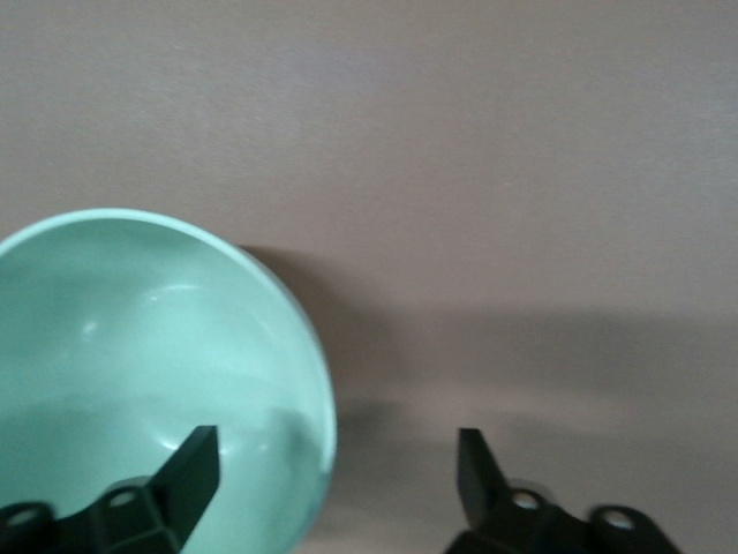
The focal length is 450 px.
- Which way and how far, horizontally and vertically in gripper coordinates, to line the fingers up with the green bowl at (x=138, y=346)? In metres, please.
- 0.091 m to the left / 0.026 m up
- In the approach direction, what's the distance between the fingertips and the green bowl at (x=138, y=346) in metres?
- 0.035 m
